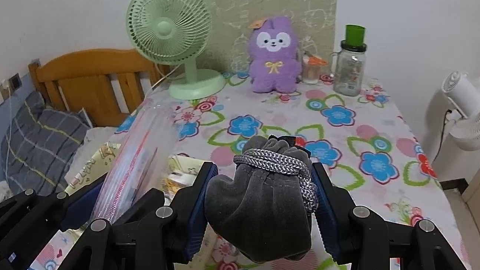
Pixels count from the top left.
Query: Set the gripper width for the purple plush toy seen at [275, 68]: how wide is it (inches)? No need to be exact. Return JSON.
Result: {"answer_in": 5}
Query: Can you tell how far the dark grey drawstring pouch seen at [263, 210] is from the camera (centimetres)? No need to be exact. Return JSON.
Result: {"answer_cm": 9}
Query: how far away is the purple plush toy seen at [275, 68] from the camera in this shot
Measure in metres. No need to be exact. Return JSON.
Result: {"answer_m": 0.58}
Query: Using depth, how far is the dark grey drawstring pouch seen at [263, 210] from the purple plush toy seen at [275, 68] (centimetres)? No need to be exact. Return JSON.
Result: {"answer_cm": 52}
